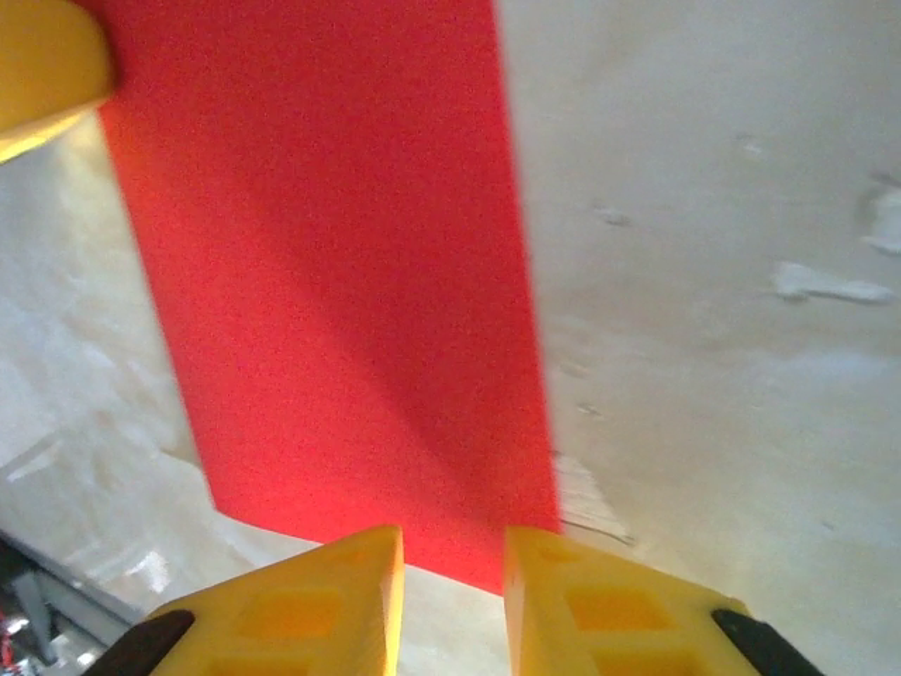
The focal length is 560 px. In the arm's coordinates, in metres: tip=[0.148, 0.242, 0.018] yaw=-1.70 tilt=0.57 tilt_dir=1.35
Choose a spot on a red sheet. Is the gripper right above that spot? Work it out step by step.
Red sheet: at (311, 148)
Going straight down, the gripper lands at: (483, 519)
Error right in the picture ≈ -0.034 m
Error up in the picture ≈ 0.063 m
Picture right, in the arm's axes = (cos(yaw), sin(yaw)) = (cos(-1.70), sin(-1.70)) = (-0.129, -0.992)
Picture up, in the arm's axes = (-sin(yaw), cos(yaw)) = (0.992, -0.129)
Move = error right * picture right + error up * picture up = -0.034 * (-0.129, -0.992) + 0.063 * (0.992, -0.129) = (0.067, 0.026) m
Target = tip + move = (0.148, 0.242) + (0.067, 0.026) = (0.215, 0.268) m
Distance to move = sqrt(0.067^2 + 0.026^2) = 0.072 m
Lined up (within 0.02 m)? 0.072 >= 0.02, so no
